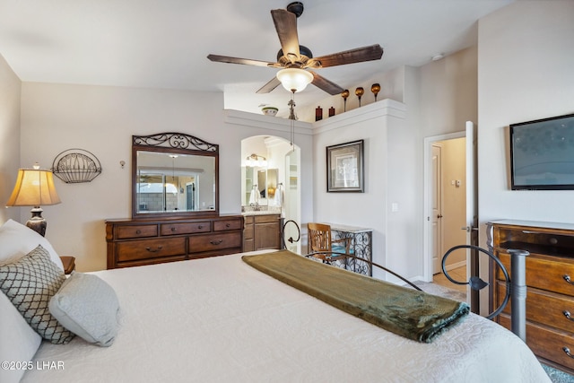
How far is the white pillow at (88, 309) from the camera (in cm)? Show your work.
Edge pixels: (53, 296), (116, 336)
True size ≈ 27.7 cm
Apparent size = √((116 − 53)² + (336 − 296)²) = 75 px
Focal length ≈ 270 px
Depth = focal length × true size ÷ apparent size = 270 × 27.7 ÷ 75 = 99.7 cm
